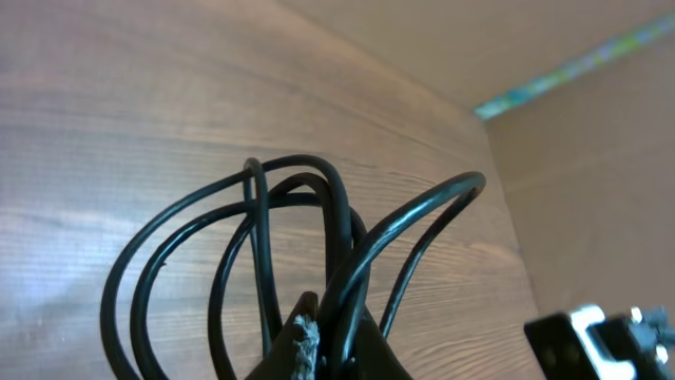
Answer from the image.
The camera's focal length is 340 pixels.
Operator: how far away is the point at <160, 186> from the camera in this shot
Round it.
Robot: approximately 33 centimetres
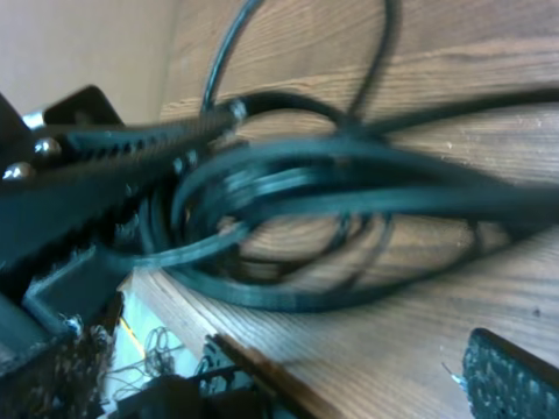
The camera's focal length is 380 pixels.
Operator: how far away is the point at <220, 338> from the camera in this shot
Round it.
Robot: approximately 54 centimetres
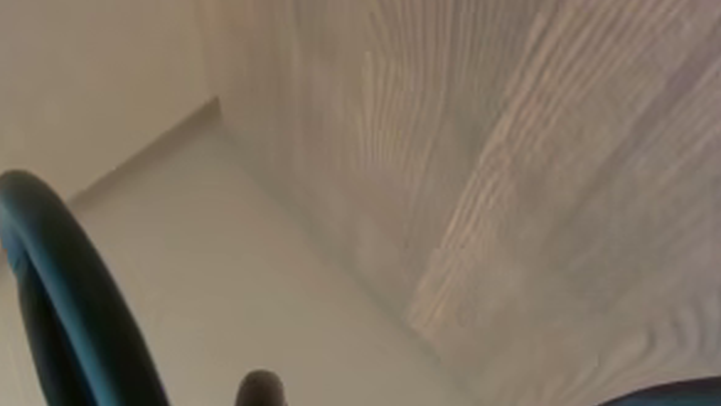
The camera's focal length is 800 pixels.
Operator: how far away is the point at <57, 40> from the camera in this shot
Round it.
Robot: approximately 77 centimetres
